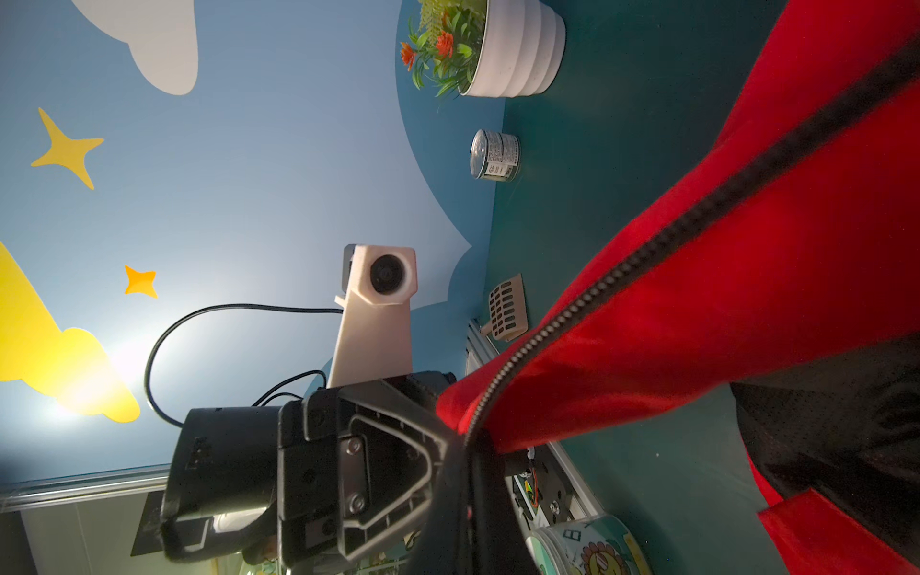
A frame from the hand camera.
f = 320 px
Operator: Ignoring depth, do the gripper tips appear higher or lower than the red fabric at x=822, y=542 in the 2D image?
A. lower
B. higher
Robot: B.
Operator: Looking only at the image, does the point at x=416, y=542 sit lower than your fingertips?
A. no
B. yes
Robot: B.
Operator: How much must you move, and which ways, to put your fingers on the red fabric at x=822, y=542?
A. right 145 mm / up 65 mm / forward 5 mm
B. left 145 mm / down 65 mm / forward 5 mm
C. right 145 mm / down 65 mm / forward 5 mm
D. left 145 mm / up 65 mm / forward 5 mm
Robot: C.
